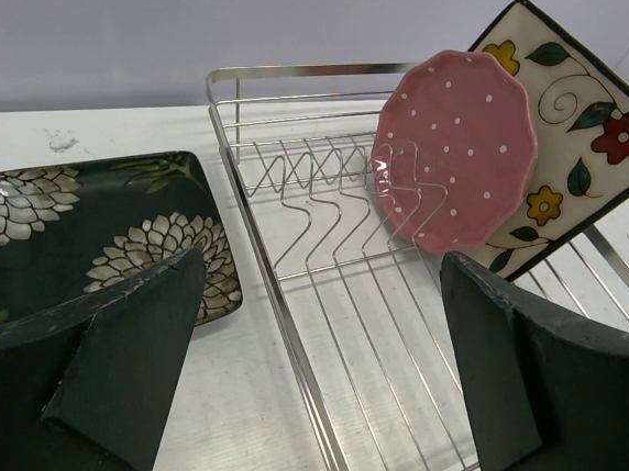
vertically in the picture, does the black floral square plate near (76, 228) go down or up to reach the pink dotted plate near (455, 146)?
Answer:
up
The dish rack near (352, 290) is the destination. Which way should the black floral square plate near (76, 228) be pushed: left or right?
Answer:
right
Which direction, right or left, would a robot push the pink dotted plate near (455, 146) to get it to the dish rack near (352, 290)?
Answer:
left
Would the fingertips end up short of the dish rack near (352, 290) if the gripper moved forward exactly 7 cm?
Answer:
yes
